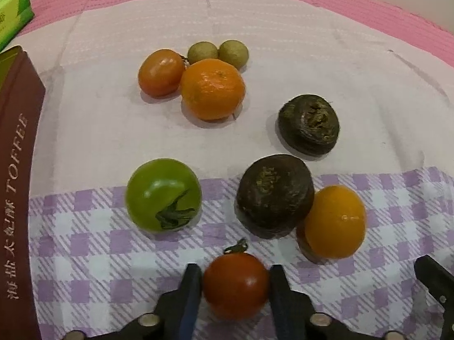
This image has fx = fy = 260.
[request] How broad is the red tomato near <236, 286>?
[reply] I'd say 0.031 m.
[request] Which one's further back, the orange-red tomato near <162, 73> or the green tomato near <164, 206>?
[reply] The orange-red tomato is farther.
[request] Which of the two, the mandarin near <212, 89> or the smooth orange fruit near <335, 222>, is further from the camera?
[reply] That would be the mandarin.
